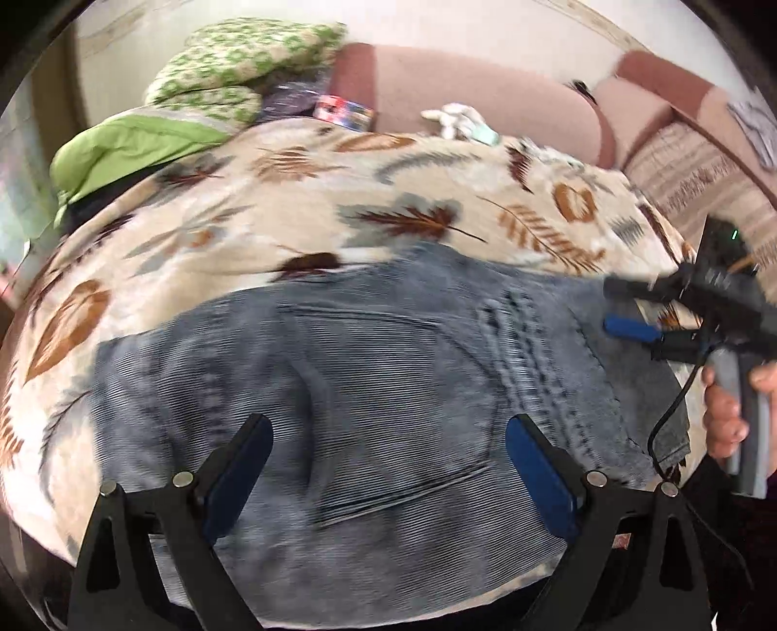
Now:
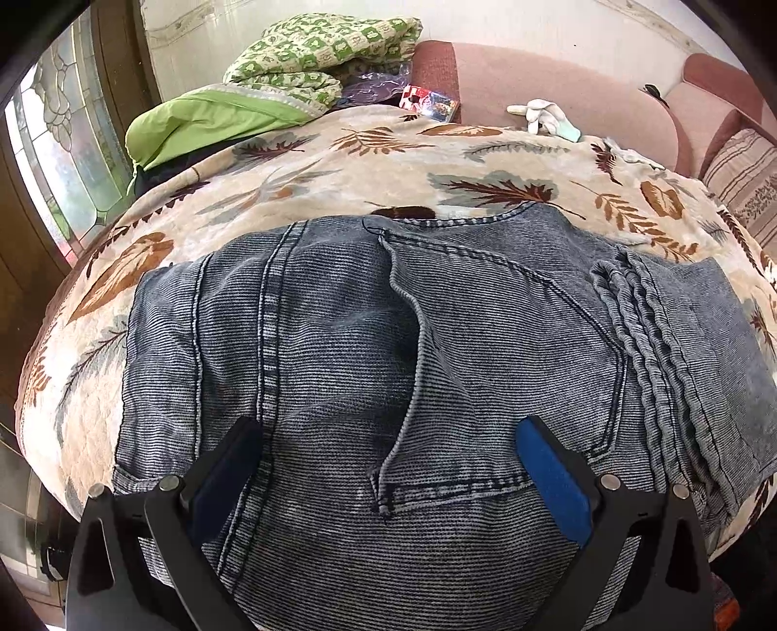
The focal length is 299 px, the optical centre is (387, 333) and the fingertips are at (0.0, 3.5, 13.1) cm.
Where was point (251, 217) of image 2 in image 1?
[177, 274]
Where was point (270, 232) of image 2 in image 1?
[200, 310]
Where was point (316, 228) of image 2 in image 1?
[237, 306]
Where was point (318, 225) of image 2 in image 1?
[238, 303]
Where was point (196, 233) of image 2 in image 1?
[129, 283]
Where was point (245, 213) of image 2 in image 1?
[170, 262]
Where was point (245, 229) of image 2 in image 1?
[174, 292]
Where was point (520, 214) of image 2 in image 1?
[415, 259]
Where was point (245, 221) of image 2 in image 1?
[172, 278]
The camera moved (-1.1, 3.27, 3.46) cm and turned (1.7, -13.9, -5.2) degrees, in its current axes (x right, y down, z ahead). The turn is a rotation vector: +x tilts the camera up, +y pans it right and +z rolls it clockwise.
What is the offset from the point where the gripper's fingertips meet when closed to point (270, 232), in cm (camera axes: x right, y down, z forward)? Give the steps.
Same point in image 1: (200, 310)
Lens distortion: significant, but it mostly cancels in the depth
Without the rotation = (200, 310) rotated by (-1.7, 13.9, 5.2) degrees = (291, 309)
Disparity in y = 309 - 232 = 77 px
Pixels from centre = 309 - 333 = -24 px
Depth = (focal length · move down - pixels from centre · move ahead) / disparity = (299 · 3.27 - (-24) · 3.46) / 77 = (977.73 - (-83.04)) / 77 = 1060.77 / 77 = 13.8 cm
Right of the camera ≈ -6.0 cm
Down from the camera ≈ -5.2 cm
Offset = (right, down, depth) - fingertips = (-6.0, -5.2, 13.8) - (0.0, 3.5, 13.1) = (-6.0, -8.7, 0.7) cm
Between the fingers? no
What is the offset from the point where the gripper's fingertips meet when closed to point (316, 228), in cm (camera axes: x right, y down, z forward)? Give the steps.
Same point in image 1: (237, 306)
Lens distortion: small
Without the rotation = (237, 306) rotated by (-1.7, 13.9, 5.2) degrees = (322, 308)
Disparity in y = 308 - 228 = 80 px
Pixels from centre = 308 - 333 = -25 px
Depth = (focal length · move down - pixels from centre · move ahead) / disparity = (299 · 3.27 - (-25) · 3.46) / 80 = (977.73 - (-86.5)) / 80 = 1064.23 / 80 = 13.3 cm
Right of the camera ≈ -3.3 cm
Down from the camera ≈ -5.0 cm
Offset = (right, down, depth) - fingertips = (-3.3, -5.0, 13.3) - (0.0, 3.5, 13.1) = (-3.3, -8.5, 0.2) cm
Between the fingers? no
